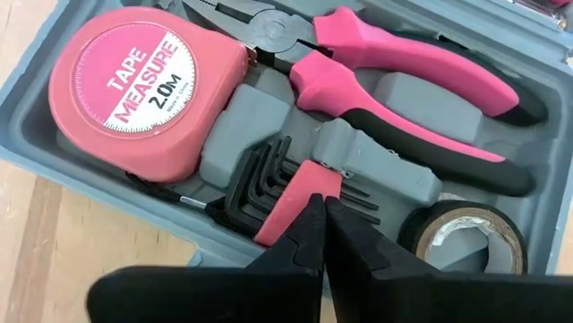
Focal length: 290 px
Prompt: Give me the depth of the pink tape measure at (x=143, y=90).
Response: 9.4 centimeters

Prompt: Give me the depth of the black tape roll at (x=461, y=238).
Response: 10.3 centimeters

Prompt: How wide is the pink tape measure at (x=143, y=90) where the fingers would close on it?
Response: 5.5 centimeters

